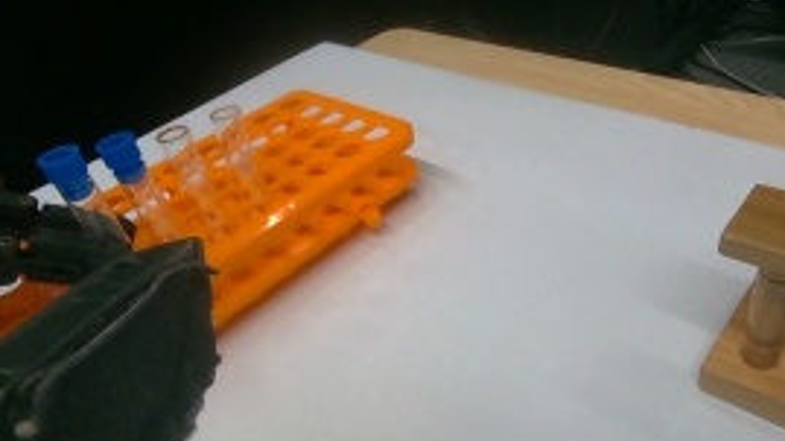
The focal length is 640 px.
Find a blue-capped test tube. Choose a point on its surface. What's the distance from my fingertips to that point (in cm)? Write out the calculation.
Where the fingertips would meet: at (503, 275), depth ≈ 11.2 cm
Blue-capped test tube: at (62, 162), depth ≈ 26.4 cm
Forward = object depth - fingertip depth = 26.4 - 11.2 = 15.2 cm
Right of the fingertips ≈ -17.3 cm
Down from the fingertips ≈ -3.6 cm
Distance = √(forward² + right² + down²) = √(15.2² + (-17.3)² + (-3.6)²) = 23.3 cm
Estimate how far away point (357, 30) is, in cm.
152.8
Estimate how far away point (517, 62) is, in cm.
59.1
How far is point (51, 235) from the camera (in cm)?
27.4
